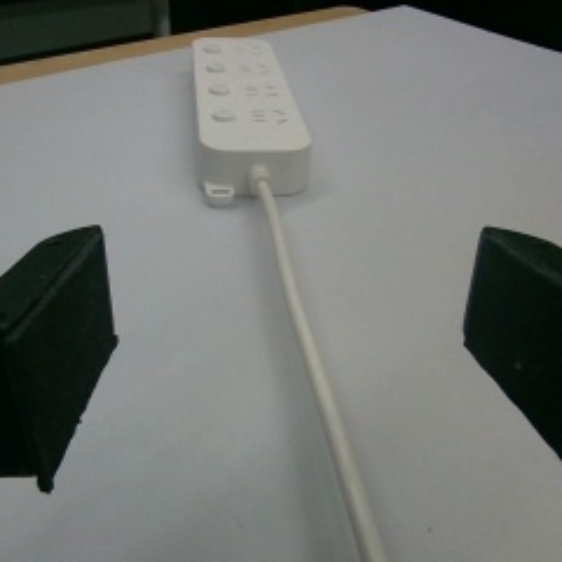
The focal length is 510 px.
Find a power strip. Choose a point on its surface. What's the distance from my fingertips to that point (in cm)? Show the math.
Where the fingertips would meet: pixel (298, 290), depth: about 11.2 cm
Power strip: pixel (251, 122), depth: about 32.2 cm
Ahead = object depth - fingertip depth = 32.2 - 11.2 = 21.0 cm
Right of the fingertips: about -1.1 cm
Down from the fingertips: about -10.2 cm
Straight-line distance = sqrt(ahead^2 + right^2 + down^2) = sqrt(21.0^2 + (-1.1)^2 + (-10.2)^2) = 23.4 cm
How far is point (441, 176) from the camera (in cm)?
34.4
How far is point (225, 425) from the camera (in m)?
0.195
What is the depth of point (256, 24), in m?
0.642
